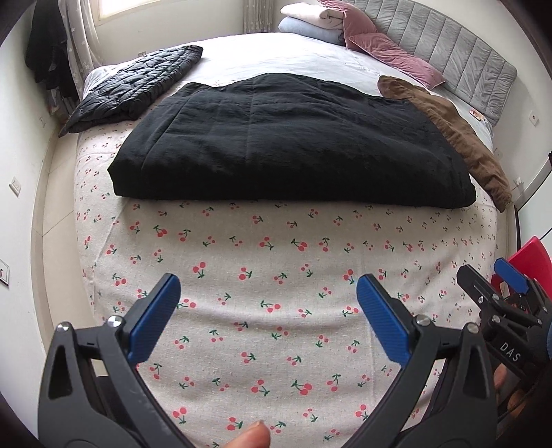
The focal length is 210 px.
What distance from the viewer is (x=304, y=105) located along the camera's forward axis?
1.041 feet

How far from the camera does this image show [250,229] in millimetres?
257

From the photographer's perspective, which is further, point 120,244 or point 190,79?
point 190,79

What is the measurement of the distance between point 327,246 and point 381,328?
175 mm

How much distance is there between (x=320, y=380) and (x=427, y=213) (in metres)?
0.32

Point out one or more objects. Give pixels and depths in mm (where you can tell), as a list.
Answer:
- brown garment (455, 128)
- black quilted jacket (138, 86): 370 mm
- folded black padded garment (293, 145): 259 mm
- cherry-print sheet (276, 276): 228 mm

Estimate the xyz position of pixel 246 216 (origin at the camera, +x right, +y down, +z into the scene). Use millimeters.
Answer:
(-25, -1, 266)

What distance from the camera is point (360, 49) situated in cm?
100.4

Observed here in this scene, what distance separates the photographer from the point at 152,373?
151mm

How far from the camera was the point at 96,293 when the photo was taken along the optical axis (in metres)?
0.18

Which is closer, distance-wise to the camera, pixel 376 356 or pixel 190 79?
pixel 376 356

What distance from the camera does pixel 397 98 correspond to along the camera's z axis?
47.2cm

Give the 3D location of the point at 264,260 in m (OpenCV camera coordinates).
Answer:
(-0.003, 0.049, 0.236)

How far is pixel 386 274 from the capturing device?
0.769 ft

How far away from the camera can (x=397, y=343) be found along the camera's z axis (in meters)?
0.06

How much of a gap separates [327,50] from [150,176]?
4.037 ft

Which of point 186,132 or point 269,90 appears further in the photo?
point 269,90

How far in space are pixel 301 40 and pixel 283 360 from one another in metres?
1.56
